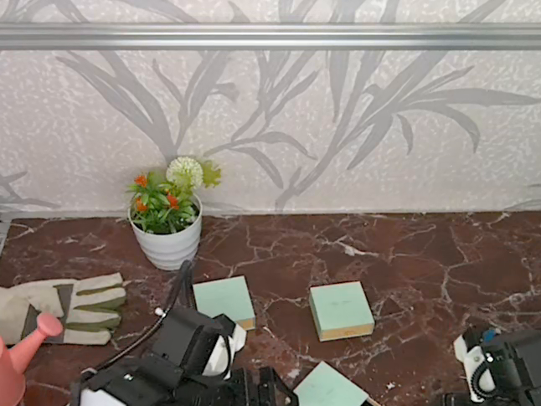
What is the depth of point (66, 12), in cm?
94.9
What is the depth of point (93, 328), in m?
1.05
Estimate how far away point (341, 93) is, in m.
1.07
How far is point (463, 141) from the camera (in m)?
1.15
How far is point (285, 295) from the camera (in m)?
1.10
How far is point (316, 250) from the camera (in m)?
1.18
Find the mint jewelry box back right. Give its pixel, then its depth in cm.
(342, 311), 105.5 cm
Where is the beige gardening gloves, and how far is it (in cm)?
(88, 309), 108.4 cm
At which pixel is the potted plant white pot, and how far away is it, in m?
(178, 249), 1.100 m
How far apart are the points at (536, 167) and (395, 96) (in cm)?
33.8
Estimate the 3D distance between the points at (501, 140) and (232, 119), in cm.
50.2
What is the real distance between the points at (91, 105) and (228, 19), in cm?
28.9
